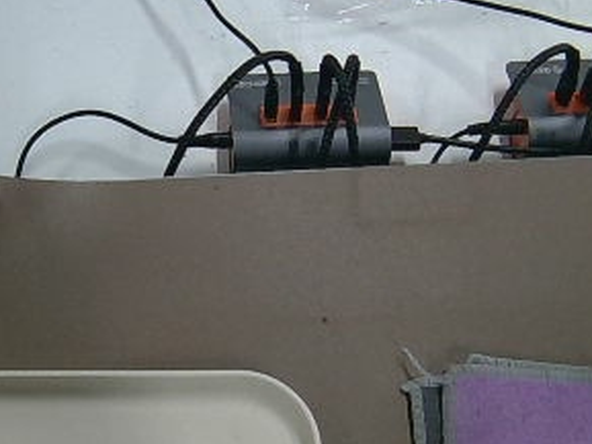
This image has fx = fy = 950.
**Question:** what is distance of the surface at [324, 123] to the camera
**Answer:** 58.2 centimeters

**Question:** What's the depth of the surface at [37, 442] in this frame?
**Answer:** 39.9 centimeters

**Question:** Give me the depth of the surface at [298, 428].
**Answer:** 41.7 centimeters

**Question:** Estimate the distance between the camera and the surface at [17, 363].
**Answer:** 41.5 centimeters

